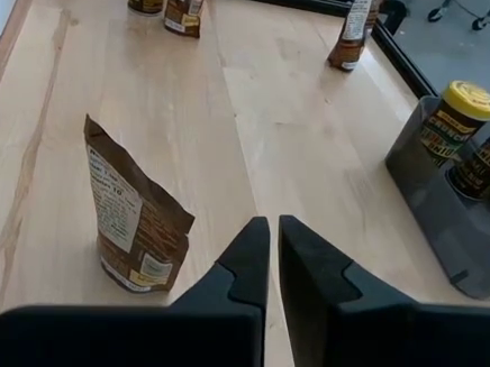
> Would sliding the brown packet at [145, 221] a little leftward in the image bring it nearer to the yellow-lidded spice jar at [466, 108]?
no
> If this photo were mirrored left-to-right, would the yellow-lidded spice jar appear on the left or right of the brown packet at [145, 221]?
left
> When handing tools across in bottom-to-top image order, which of the brown packet at [145, 221] or the yellow-lidded spice jar passes over first?
the brown packet
